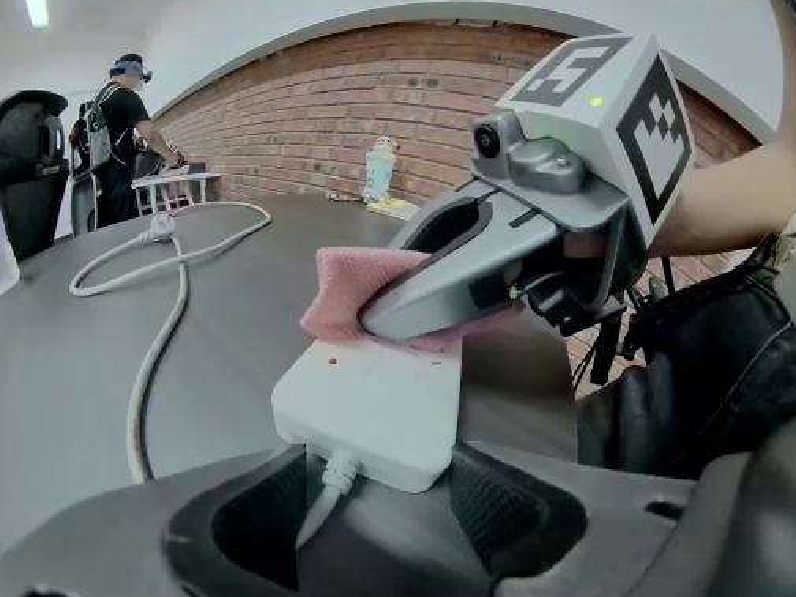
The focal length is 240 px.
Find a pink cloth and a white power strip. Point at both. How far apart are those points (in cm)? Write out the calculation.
Pink cloth: at (352, 273), depth: about 11.1 cm
White power strip: at (363, 399), depth: about 10.5 cm
Difference across the image: about 5.9 cm
Depth difference = 11.1 - 10.5 = 0.6 cm
Straight-line distance = sqrt(difference across the image^2 + depth difference^2) = sqrt(5.9^2 + 0.6^2) = 5.9 cm
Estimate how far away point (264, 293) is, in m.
0.211
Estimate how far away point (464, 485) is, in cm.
7.5
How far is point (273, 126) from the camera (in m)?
0.941
